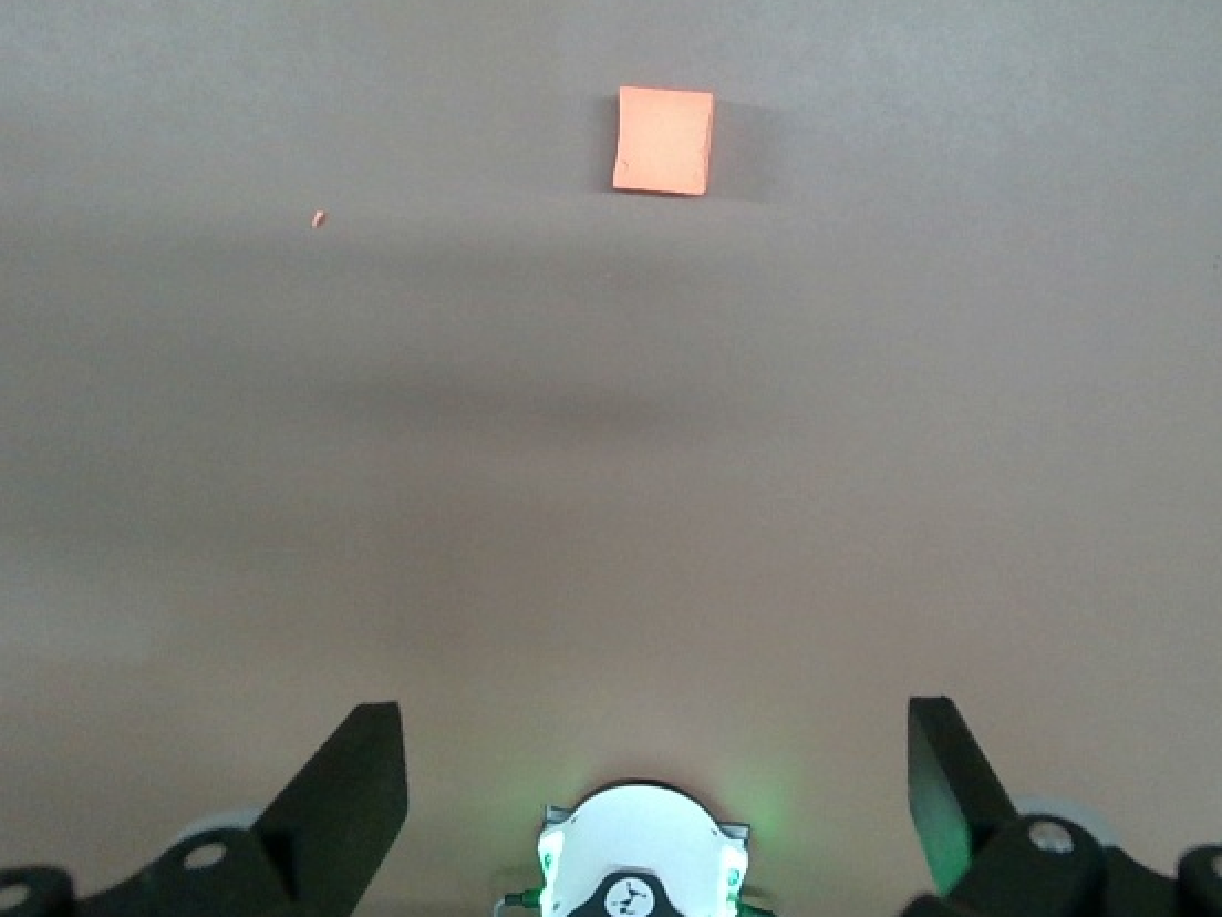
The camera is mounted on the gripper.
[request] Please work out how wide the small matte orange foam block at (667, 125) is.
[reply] My estimate is 5.8 centimeters.
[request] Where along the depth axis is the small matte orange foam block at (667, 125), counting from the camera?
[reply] Depth: 54.5 centimeters.
